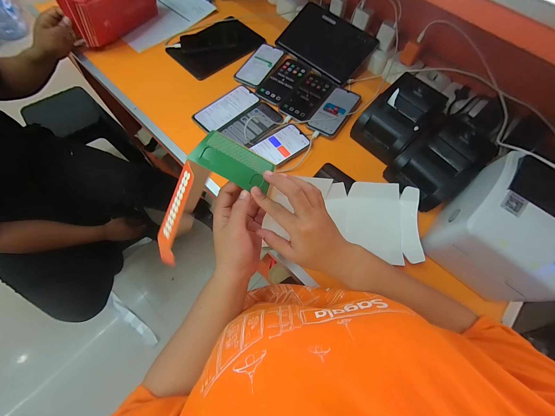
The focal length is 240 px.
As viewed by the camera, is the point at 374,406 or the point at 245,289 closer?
the point at 374,406

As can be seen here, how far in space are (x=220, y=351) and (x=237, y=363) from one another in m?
0.033

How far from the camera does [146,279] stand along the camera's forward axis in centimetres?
125.6

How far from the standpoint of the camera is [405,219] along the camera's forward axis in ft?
1.568

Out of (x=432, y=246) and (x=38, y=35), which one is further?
(x=38, y=35)

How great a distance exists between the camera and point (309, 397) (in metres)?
0.178

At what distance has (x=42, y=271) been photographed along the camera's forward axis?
752 mm

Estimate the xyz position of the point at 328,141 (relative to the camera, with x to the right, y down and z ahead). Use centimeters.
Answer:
(12.5, -16.2, 57.2)

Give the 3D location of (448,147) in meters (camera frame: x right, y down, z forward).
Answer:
(0.349, -0.123, 0.481)

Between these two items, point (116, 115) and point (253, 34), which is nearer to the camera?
point (253, 34)

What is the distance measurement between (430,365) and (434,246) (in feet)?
1.042

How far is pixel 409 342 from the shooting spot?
0.663ft

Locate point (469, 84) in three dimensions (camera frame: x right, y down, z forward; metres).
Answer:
(0.485, -0.313, 0.596)

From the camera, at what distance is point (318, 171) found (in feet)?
1.772

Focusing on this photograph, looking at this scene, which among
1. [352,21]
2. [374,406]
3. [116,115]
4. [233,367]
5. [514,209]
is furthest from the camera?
[116,115]

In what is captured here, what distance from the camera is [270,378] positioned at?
195mm

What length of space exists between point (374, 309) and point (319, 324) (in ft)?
0.198

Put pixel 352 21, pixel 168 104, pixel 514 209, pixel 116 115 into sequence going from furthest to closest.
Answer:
pixel 116 115
pixel 352 21
pixel 168 104
pixel 514 209

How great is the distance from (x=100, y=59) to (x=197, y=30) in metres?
0.279

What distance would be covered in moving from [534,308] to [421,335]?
1.061 metres

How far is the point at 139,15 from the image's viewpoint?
699 mm

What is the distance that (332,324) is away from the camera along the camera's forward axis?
9.17 inches

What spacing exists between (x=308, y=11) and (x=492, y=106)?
0.557 meters
